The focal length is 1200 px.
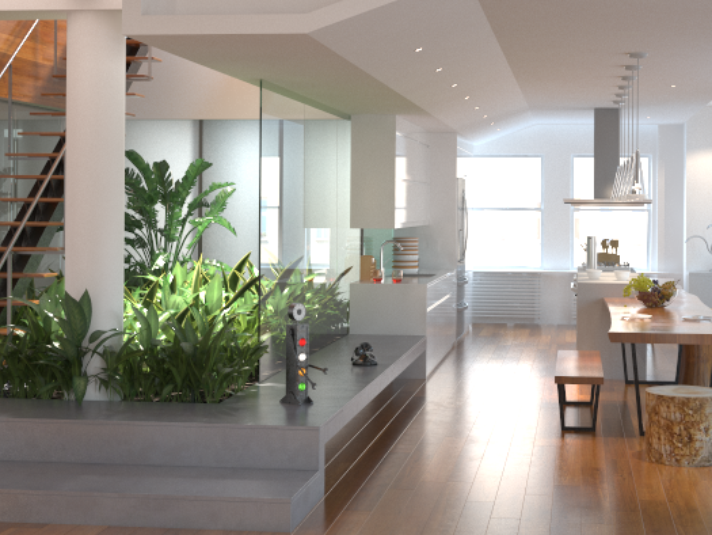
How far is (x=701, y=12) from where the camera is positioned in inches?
247

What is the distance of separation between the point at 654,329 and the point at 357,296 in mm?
3433

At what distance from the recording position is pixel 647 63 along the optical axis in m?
8.50

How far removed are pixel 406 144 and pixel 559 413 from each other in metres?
3.33

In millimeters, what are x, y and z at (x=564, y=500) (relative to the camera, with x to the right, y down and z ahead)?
(1056, 1173, 6075)

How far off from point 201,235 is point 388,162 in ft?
5.66

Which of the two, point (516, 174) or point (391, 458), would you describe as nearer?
point (391, 458)

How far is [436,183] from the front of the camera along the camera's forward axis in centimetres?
1278

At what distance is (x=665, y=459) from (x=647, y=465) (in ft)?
0.35

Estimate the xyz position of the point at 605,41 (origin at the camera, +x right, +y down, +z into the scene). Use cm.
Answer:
(157, -142, 742)

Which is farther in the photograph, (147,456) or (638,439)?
(638,439)

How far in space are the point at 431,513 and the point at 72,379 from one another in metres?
2.18

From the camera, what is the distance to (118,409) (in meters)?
6.65

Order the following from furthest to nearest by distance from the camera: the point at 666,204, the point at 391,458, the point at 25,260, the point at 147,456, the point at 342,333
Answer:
the point at 666,204 → the point at 342,333 → the point at 25,260 → the point at 391,458 → the point at 147,456

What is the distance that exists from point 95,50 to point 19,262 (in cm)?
202

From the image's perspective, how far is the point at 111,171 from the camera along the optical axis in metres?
6.98

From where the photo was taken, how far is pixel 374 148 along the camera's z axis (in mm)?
10362

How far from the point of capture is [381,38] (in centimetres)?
621

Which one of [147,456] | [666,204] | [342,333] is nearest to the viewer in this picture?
[147,456]

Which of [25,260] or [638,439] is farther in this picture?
[25,260]

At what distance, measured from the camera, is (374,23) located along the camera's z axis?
579 centimetres

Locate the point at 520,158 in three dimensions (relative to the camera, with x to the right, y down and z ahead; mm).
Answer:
(2111, -1404, 15315)

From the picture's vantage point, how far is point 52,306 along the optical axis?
7.20 metres
